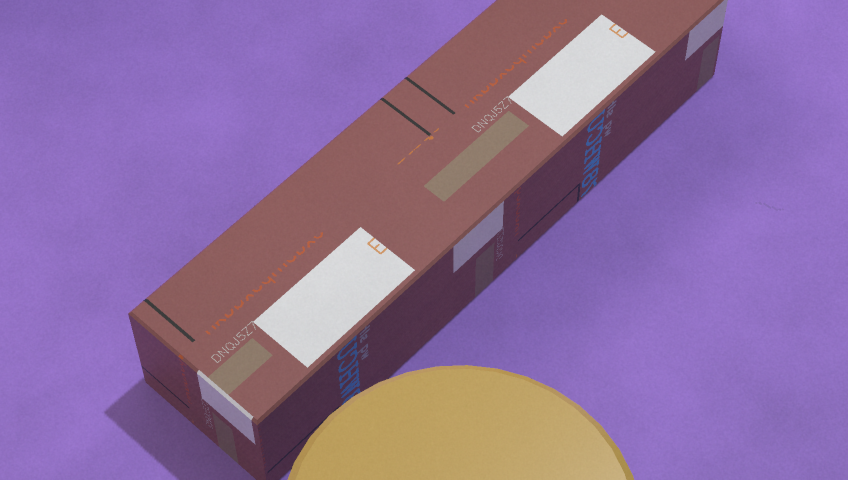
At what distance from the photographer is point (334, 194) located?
548 millimetres

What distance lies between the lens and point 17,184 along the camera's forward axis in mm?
597

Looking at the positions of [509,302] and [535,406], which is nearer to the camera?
[535,406]

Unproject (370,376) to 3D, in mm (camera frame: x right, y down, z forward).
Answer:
(-14, 37, 550)

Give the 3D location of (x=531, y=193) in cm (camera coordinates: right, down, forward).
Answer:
(3.0, -1.3, 56.0)

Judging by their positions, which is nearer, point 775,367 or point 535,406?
point 535,406

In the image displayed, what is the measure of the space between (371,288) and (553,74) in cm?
8.6

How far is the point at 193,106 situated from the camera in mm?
612

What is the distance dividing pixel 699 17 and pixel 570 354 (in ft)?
0.339

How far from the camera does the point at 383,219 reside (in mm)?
544

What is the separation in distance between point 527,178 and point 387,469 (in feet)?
0.490

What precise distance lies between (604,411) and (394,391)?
13.7cm

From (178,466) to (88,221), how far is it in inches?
3.34

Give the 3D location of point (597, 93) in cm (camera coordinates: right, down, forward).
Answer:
(4.8, -4.1, 56.6)

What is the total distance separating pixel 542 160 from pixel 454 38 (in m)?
0.048

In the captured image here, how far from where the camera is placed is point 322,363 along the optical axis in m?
0.520

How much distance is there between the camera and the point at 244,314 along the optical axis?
1.732ft

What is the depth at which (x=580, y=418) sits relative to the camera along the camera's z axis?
16.82 inches

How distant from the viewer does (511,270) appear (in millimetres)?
580

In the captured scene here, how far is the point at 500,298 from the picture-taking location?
0.575m
